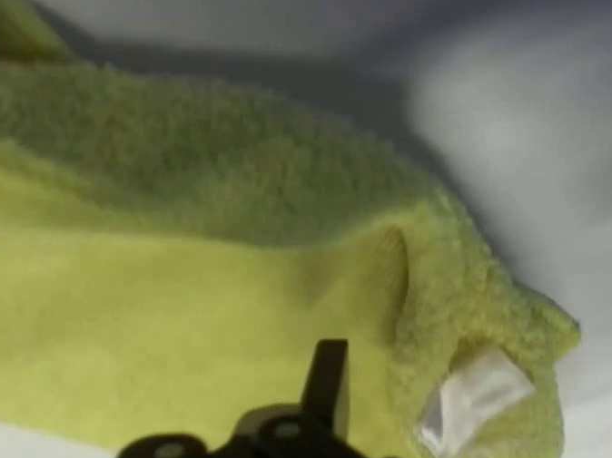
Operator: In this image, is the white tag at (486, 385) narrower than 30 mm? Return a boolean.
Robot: true
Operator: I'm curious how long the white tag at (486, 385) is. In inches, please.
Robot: 1.3 in
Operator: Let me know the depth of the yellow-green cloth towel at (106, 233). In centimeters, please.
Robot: 15.2 cm
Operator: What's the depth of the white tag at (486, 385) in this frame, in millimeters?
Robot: 175 mm
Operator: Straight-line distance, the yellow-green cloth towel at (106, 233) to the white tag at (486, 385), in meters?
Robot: 0.100 m
